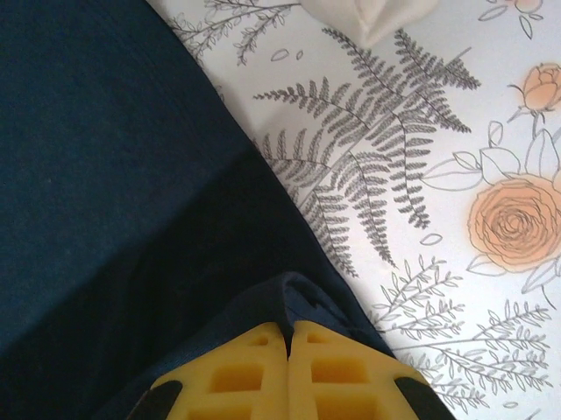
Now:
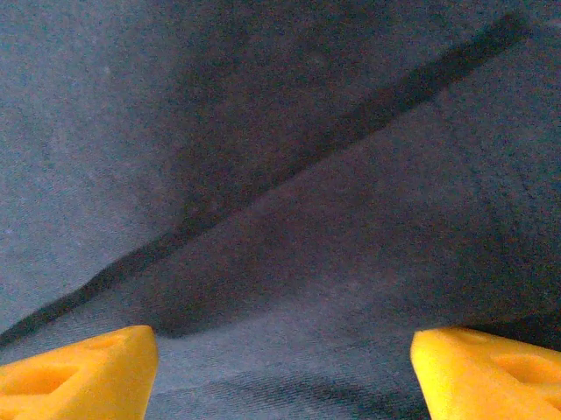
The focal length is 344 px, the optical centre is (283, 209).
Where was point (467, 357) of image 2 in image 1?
on the gripper
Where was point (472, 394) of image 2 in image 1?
on the gripper
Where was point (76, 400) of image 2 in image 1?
on the gripper
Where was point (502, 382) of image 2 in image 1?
on the gripper
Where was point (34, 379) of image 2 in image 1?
on the gripper
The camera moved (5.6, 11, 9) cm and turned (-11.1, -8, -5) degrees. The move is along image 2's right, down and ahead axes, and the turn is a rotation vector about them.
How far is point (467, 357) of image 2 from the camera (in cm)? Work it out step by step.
Match in image 1: it moves with the camera, so can't triangulate
Estimated depth ≈ 7.0 cm
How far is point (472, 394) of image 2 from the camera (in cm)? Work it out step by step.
Match in image 1: it moves with the camera, so can't triangulate
Estimated depth ≈ 6.8 cm
